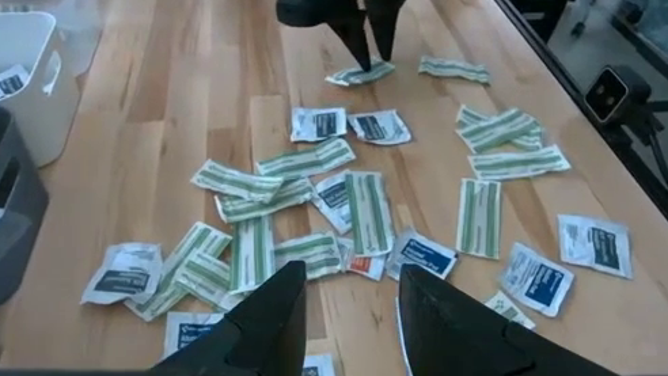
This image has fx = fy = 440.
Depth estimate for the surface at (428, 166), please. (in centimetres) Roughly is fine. 42 centimetres
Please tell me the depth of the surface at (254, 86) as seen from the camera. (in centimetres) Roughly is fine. 49 centimetres
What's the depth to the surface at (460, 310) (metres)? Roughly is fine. 0.08 metres
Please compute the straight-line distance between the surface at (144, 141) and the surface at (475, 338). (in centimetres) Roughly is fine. 42 centimetres
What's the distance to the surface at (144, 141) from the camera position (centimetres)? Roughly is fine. 42 centimetres
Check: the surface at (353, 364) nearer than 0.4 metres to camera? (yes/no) yes
